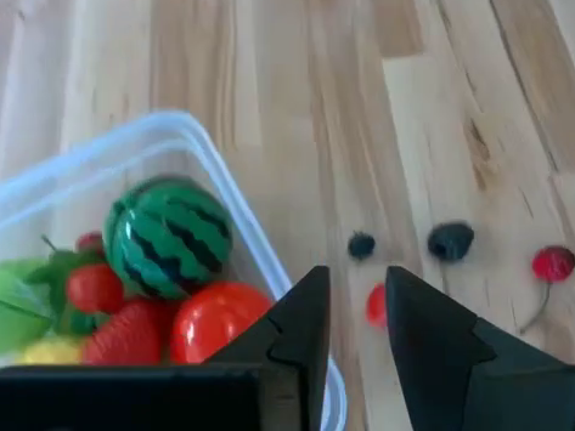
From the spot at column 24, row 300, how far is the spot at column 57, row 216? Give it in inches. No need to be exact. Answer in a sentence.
As the crow flies, the spot at column 24, row 300 to the spot at column 57, row 216 is 3 inches.
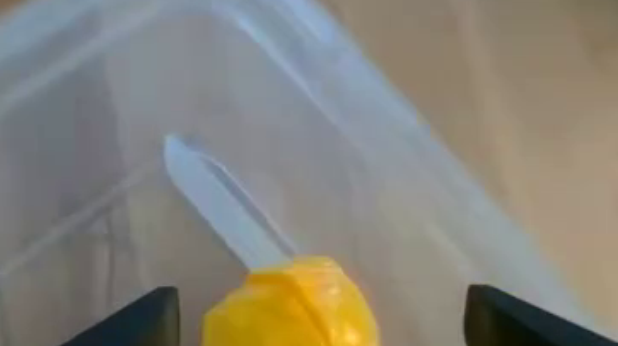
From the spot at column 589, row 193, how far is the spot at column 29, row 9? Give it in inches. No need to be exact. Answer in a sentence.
As the crow flies, the spot at column 589, row 193 to the spot at column 29, row 9 is 8 inches.
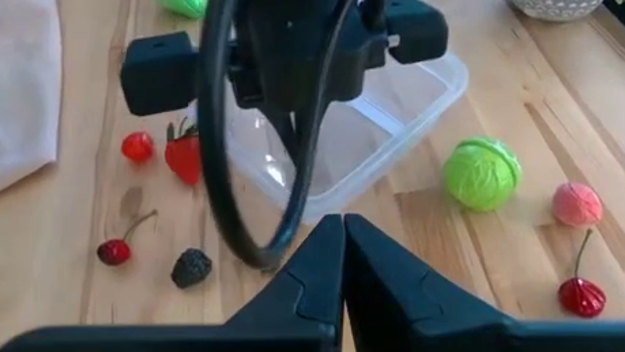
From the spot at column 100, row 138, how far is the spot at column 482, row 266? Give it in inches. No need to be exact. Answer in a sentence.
As the crow flies, the spot at column 100, row 138 to the spot at column 482, row 266 is 13 inches.
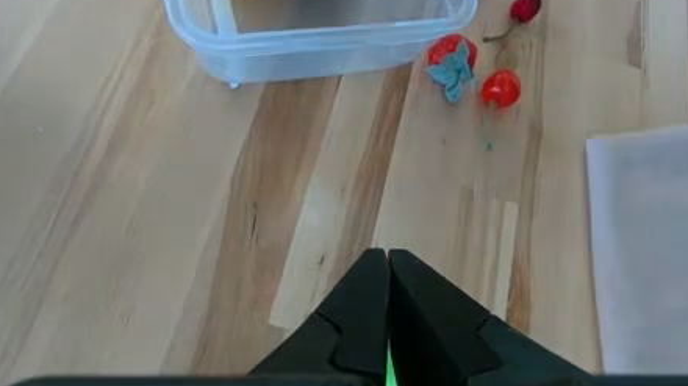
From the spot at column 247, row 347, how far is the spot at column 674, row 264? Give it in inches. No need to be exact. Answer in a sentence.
As the crow flies, the spot at column 247, row 347 to the spot at column 674, row 264 is 11 inches.
